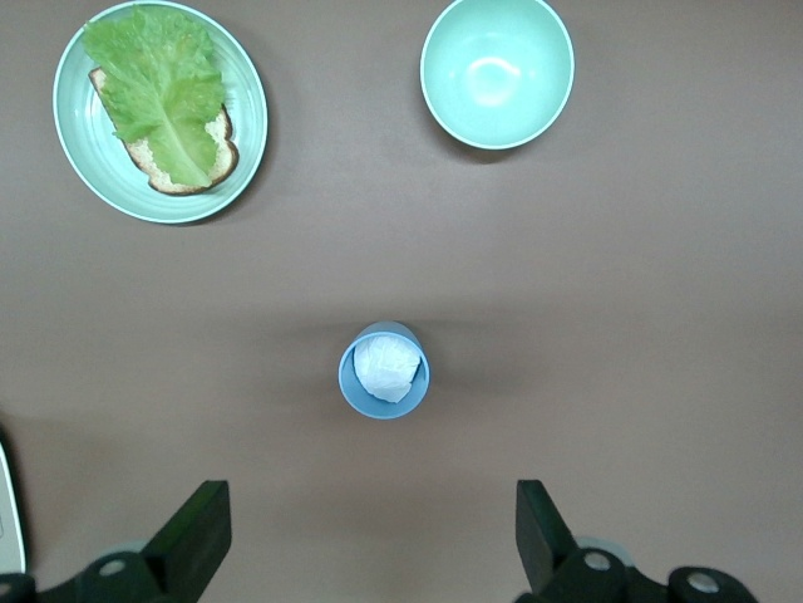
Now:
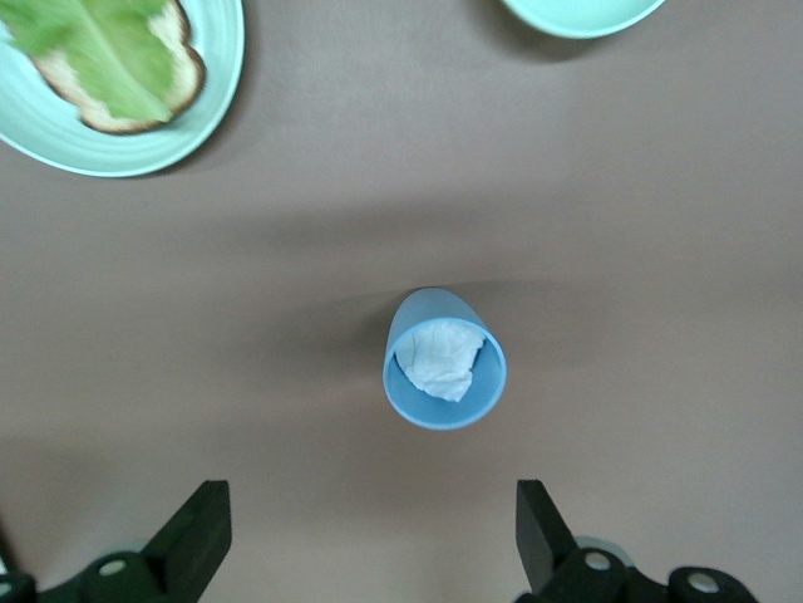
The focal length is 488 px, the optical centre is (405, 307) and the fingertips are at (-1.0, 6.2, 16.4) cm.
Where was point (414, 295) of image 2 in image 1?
[373, 325]
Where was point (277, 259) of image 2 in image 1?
[275, 292]
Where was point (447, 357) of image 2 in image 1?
[394, 371]
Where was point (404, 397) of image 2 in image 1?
[356, 396]
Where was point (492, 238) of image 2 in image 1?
[437, 286]
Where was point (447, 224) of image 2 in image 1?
[403, 274]
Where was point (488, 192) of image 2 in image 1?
[435, 253]
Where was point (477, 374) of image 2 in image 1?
[413, 385]
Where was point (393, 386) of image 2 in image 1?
[348, 387]
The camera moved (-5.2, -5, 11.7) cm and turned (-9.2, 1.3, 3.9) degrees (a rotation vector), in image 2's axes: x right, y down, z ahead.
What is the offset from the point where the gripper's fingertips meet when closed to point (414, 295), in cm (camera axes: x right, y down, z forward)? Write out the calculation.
In image 1: (373, 325)
Lens distortion: small
Corrected for the turn = (373, 325) rotated by (9.2, -1.3, -3.9) degrees = (360, 249)
Shift in x = 360 - 414 = -54 px
Pixels from centre = 360 - 405 = -45 px
Depth = (focal length · move right - pixels from centre · move ahead) / shift = (488 · (-5.2) - (-45) · 11.7) / (-54) = (-2537.6 - (-526.5)) / (-54) = -2011.1 / (-54) = 37.2 cm
Right of the camera = (x - centre x) · depth / focal length = (414 - 405) · 37.2 / 488 = 0.7 cm
Down from the camera = (y - centre y) · depth / focal length = (295 - 307) · 37.2 / 488 = -0.9 cm
From the fingertips = (right, down, depth) - fingertips = (0.7, -0.9, 37.2) - (-1.0, 6.2, 16.4) = (1.7, -7.1, 20.8) cm
Between the fingers? no
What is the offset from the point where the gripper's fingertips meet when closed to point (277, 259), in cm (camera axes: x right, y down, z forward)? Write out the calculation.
In image 1: (275, 292)
Lens distortion: small
Corrected for the turn = (275, 292) rotated by (9.2, -1.3, -3.9) degrees = (257, 222)
Shift in y = 222 - 259 = -37 px
Pixels from centre = 222 - 307 = -85 px
Depth = (focal length · move down - pixels from centre · move ahead) / shift = (488 · (-5) - (-85) · 11.7) / (-37) = (-2440 - (-994.5)) / (-37) = -1445.5 / (-37) = 39.1 cm
Right of the camera = (x - centre x) · depth / focal length = (277 - 405) · 39.1 / 488 = -10.3 cm
Down from the camera = (y - centre y) · depth / focal length = (259 - 307) · 39.1 / 488 = -3.8 cm
From the fingertips = (right, down, depth) - fingertips = (-10.3, -3.8, 39.1) - (-1.0, 6.2, 16.4) = (-9.3, -10.0, 22.7) cm
Between the fingers? no
